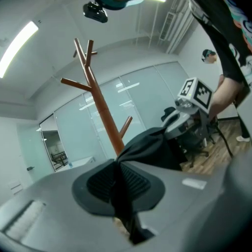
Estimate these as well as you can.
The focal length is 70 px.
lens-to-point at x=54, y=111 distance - 162 cm
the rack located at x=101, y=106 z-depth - 20 cm
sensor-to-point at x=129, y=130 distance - 178 cm
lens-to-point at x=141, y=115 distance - 181 cm
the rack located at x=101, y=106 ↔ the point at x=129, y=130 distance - 160 cm
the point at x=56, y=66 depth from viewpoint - 117 cm
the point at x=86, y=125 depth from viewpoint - 169 cm
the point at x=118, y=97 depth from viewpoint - 177 cm
